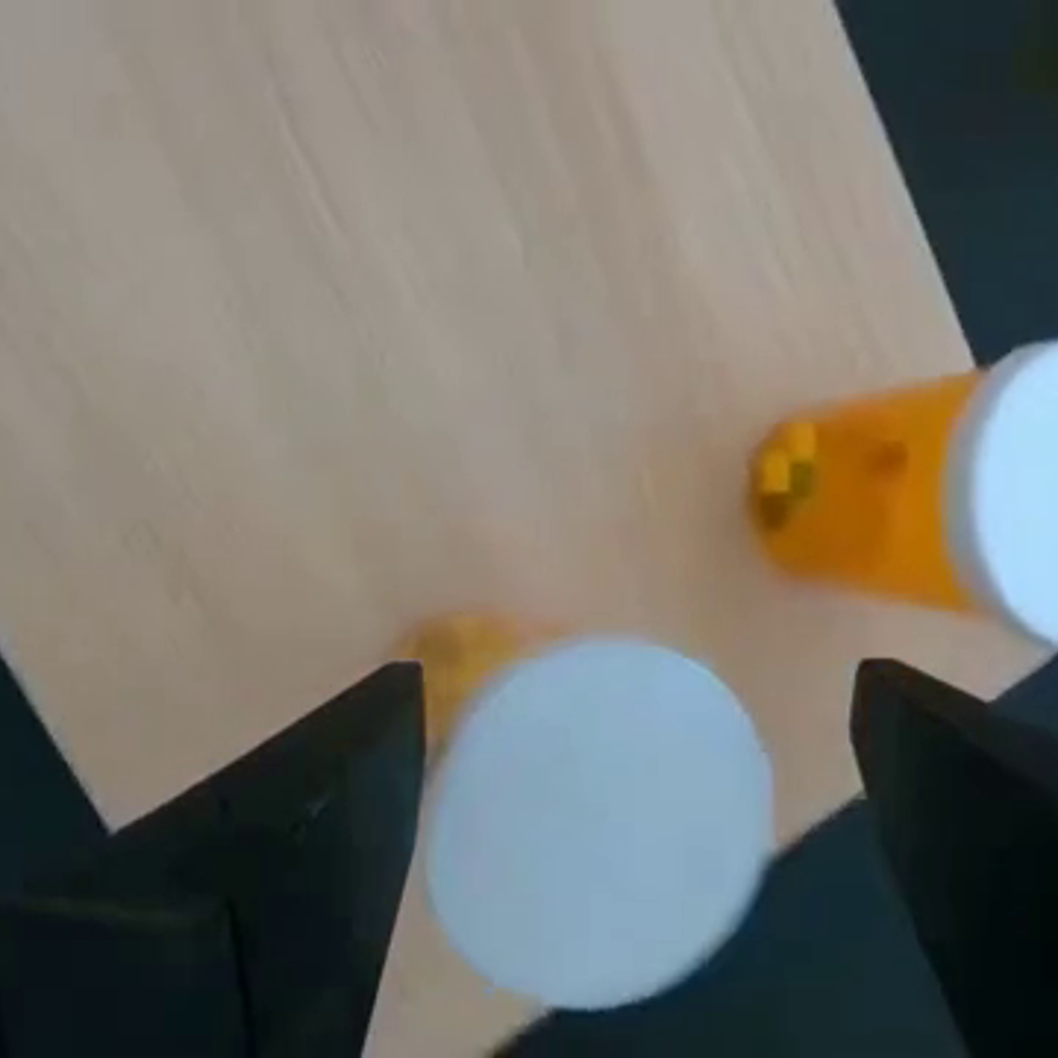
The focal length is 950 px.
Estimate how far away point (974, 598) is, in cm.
13.8
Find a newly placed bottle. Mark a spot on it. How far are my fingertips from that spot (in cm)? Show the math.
Where the fingertips would meet: pixel (640, 695), depth ≈ 10.9 cm
Newly placed bottle: pixel (595, 806), depth ≈ 11.2 cm
Ahead = object depth - fingertip depth = 11.2 - 10.9 = 0.3 cm
Right of the fingertips ≈ -0.5 cm
Down from the fingertips ≈ 1.4 cm
Straight-line distance = sqrt(ahead^2 + right^2 + down^2) = sqrt(0.3^2 + (-0.5)^2 + 1.4^2) = 1.5 cm
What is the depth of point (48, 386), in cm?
15.2
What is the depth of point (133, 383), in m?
0.156
